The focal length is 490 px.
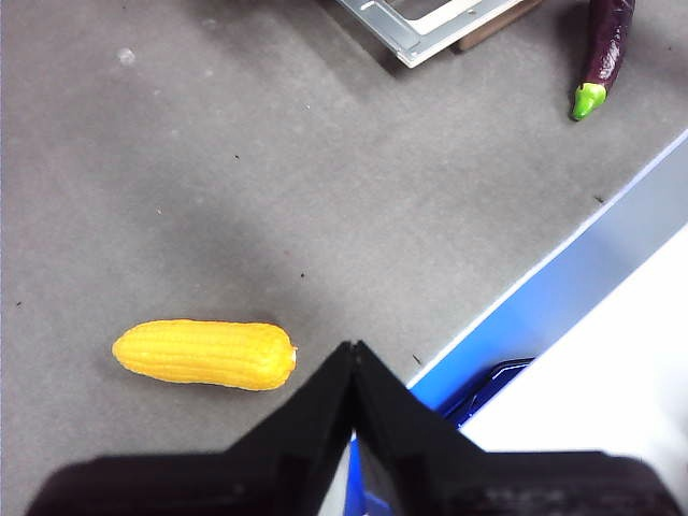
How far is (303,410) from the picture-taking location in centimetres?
9.2

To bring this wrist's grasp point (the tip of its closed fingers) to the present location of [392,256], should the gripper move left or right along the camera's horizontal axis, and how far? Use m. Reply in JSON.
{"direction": "right", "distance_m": 0.034}

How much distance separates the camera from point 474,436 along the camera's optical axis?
369 mm

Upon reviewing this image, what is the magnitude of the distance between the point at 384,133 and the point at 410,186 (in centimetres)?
6.1

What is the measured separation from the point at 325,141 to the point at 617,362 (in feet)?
1.014

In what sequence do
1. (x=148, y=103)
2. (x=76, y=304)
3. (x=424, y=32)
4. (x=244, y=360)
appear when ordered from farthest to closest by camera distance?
(x=148, y=103) > (x=424, y=32) > (x=76, y=304) > (x=244, y=360)

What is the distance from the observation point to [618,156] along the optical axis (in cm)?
44.5

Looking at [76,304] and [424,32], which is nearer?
[76,304]

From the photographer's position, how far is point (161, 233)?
1.396ft

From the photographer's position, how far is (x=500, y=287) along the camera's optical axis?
399 millimetres

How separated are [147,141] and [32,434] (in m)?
0.265

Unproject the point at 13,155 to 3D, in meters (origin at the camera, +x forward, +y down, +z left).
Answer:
(0.461, -0.097, 0.319)

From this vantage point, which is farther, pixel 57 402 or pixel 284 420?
pixel 57 402

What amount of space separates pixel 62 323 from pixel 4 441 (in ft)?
0.309

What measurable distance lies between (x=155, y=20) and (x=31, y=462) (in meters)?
0.435

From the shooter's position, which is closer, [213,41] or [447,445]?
[447,445]

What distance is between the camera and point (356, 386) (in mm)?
107

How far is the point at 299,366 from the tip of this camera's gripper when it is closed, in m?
0.265

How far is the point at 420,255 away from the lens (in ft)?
1.353

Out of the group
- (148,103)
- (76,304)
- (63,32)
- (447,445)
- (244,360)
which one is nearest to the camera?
(447,445)

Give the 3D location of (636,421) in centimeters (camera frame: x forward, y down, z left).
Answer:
(36.1, 12.0, -20.9)

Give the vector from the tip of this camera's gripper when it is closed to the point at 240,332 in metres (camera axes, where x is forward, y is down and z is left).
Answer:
(0.223, 0.023, 0.080)

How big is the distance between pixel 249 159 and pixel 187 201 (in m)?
0.068

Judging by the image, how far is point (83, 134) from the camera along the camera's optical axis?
46.7cm

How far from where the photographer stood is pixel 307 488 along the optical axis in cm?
7.1

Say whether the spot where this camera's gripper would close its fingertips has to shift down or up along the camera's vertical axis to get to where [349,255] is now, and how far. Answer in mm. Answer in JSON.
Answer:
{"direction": "up", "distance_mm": 33}

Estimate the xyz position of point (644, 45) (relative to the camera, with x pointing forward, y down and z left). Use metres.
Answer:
(0.493, -0.215, -0.295)
